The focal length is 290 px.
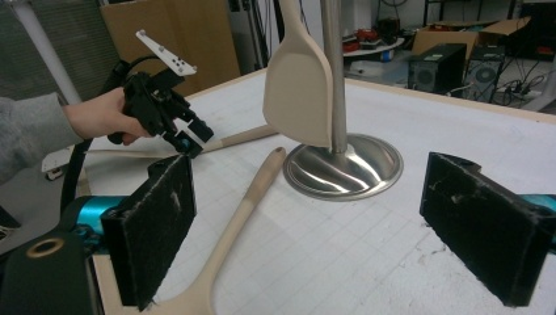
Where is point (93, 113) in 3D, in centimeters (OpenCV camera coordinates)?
(-24.7, -5.8, 37.8)

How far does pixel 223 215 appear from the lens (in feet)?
1.039

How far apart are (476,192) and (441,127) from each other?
0.370m

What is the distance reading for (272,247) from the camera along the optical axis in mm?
268

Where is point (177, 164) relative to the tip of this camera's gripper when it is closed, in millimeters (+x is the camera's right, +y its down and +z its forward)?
(-39, -4, -27)

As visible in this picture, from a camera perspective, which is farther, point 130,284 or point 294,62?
point 294,62

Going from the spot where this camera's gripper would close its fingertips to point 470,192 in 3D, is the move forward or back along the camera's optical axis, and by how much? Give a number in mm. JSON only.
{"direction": "back", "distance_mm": 37}

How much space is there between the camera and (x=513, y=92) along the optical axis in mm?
1737

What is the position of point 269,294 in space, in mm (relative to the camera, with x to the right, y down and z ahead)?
(-7, 111, 229)

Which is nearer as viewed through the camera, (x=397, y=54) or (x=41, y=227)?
(x=41, y=227)

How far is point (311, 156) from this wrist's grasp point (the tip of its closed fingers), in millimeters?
266

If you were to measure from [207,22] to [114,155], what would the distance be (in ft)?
5.466

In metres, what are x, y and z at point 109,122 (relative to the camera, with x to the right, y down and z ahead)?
(-0.228, -0.046, 0.383)

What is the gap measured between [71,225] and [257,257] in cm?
21.2

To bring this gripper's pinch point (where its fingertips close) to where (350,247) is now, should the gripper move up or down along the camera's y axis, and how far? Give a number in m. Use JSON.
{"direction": "down", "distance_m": 0.074}

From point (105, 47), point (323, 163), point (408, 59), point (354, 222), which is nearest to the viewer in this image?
point (354, 222)

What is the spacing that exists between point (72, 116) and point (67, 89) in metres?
1.947

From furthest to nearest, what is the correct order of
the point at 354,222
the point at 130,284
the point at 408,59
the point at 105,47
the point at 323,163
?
the point at 408,59 → the point at 105,47 → the point at 323,163 → the point at 354,222 → the point at 130,284

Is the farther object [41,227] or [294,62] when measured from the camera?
[41,227]

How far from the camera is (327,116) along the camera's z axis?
0.264 meters

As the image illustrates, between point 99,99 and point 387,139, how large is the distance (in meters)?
0.400

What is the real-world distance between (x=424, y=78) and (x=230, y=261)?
165.9 centimetres

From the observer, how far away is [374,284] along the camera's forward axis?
0.221 meters

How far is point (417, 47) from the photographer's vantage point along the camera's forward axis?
8.148ft

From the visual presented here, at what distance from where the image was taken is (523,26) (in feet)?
6.834

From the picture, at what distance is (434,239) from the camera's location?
0.807 ft

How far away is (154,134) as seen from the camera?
381mm
